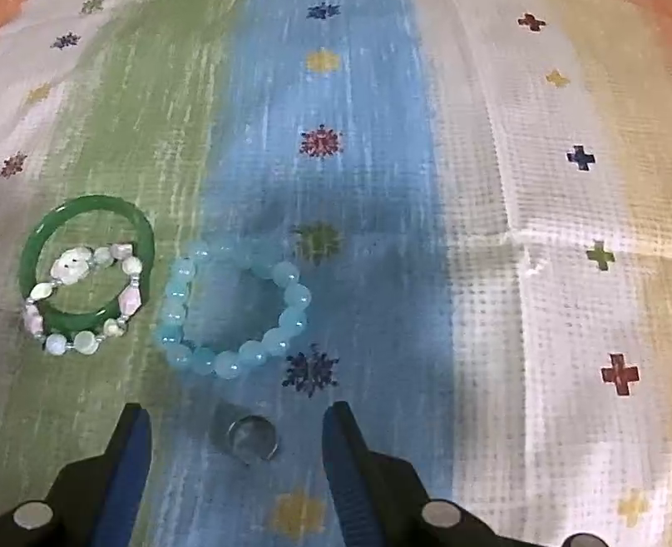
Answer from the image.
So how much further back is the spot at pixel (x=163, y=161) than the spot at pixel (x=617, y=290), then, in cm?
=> 3.8 cm
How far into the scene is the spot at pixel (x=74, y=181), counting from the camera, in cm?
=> 25.7 cm
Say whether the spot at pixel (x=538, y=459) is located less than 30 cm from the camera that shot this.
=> Yes
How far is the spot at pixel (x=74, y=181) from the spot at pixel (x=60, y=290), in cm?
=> 6.8 cm
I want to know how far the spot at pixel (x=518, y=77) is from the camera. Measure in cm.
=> 27.9 cm
